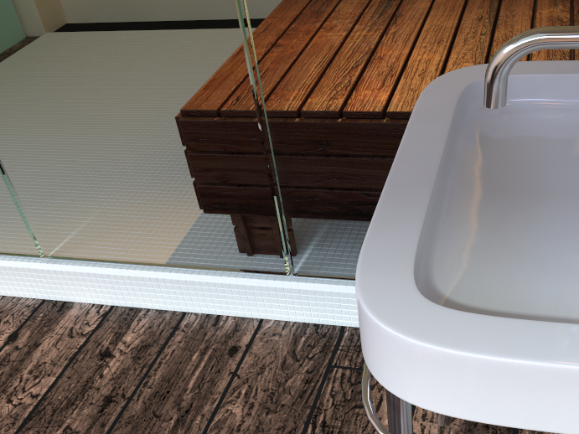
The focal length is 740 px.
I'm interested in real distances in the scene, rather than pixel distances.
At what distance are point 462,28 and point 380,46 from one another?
0.49ft

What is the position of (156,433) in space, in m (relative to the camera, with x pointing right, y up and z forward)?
(-0.29, -0.47, 1.59)

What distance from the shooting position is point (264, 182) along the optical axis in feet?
5.35

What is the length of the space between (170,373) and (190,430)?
20 centimetres

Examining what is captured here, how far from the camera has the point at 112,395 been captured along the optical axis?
5.59ft

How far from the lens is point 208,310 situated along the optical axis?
191cm

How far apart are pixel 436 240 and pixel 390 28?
0.66m

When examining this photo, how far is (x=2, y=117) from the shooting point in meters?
1.72

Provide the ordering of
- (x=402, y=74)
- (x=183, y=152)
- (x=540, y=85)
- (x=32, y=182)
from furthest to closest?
(x=32, y=182)
(x=183, y=152)
(x=402, y=74)
(x=540, y=85)

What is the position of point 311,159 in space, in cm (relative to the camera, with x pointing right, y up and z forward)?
(5, 12, 156)

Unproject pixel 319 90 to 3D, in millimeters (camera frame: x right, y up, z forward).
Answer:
(59, 242, 1461)

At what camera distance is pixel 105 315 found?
1.97 metres

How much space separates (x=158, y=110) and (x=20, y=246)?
662 millimetres

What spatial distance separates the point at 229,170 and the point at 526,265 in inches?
37.9

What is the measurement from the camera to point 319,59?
4.67ft

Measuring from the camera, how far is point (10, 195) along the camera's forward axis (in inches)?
73.7

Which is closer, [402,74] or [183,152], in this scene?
[402,74]

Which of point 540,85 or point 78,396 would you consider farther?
point 78,396

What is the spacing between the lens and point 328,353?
1733 mm

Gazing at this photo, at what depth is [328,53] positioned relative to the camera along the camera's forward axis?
55.5 inches

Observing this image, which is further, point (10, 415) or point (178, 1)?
point (10, 415)

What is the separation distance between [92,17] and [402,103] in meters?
0.63

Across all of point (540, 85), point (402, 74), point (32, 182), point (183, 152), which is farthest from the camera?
point (32, 182)
